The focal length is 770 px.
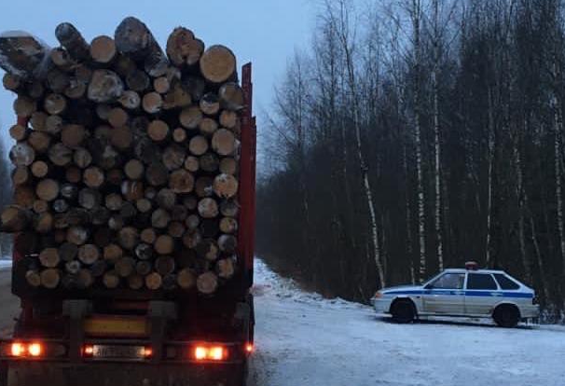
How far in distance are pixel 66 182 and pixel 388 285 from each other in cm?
2522

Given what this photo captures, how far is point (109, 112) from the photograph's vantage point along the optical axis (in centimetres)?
783

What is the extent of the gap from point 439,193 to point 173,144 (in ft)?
67.1

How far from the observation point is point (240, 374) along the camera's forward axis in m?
7.99

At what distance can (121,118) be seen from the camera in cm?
780

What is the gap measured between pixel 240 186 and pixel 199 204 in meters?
0.64

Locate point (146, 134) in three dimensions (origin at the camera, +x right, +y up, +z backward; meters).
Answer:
(-1.39, 0.60, -7.92)

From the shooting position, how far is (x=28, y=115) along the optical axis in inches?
308

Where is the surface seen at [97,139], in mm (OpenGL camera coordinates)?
(-1882, 547, -7858)

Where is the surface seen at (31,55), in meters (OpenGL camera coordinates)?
(-2.53, 1.38, -7.74)

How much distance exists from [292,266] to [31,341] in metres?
45.1

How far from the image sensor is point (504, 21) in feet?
95.5

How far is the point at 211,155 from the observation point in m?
7.96

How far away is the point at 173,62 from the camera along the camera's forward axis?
26.2 feet

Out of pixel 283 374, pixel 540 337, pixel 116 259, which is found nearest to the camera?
pixel 116 259

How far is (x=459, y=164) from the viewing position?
3260 centimetres

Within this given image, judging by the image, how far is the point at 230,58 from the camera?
799 centimetres

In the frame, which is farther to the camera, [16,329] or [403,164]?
[403,164]

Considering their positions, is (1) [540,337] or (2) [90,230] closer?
(2) [90,230]

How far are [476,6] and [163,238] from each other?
86.0ft

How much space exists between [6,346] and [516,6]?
25.4 metres

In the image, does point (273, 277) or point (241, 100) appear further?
point (273, 277)

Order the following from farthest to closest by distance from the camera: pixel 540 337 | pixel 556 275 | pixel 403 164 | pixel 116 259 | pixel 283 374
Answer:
pixel 403 164 > pixel 556 275 > pixel 540 337 > pixel 283 374 > pixel 116 259
